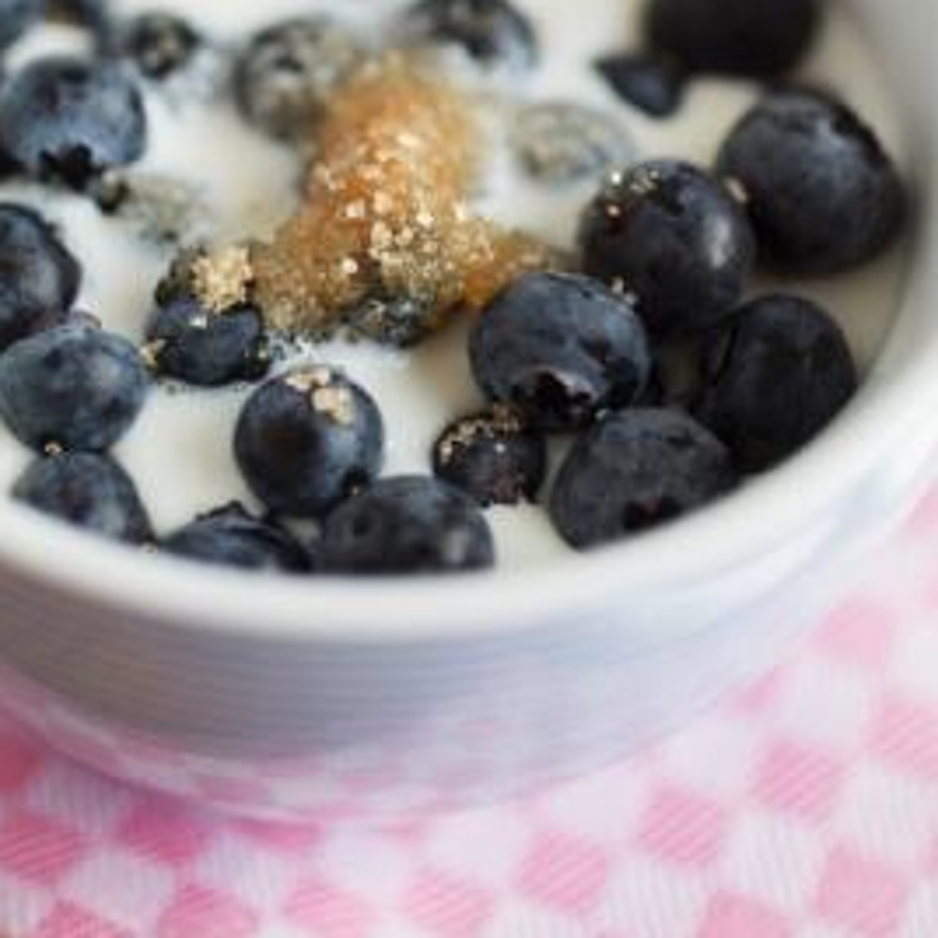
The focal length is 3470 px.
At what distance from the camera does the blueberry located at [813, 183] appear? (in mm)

I'd estimate 290 mm.

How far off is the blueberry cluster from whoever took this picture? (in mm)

About 274 mm.

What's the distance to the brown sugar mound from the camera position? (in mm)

Somewhere near 283 mm.

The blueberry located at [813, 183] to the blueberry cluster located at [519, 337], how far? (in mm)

Just about 32 mm.

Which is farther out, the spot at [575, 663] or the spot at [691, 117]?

The spot at [691, 117], I'd say.

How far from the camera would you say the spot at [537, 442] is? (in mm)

About 275 mm.

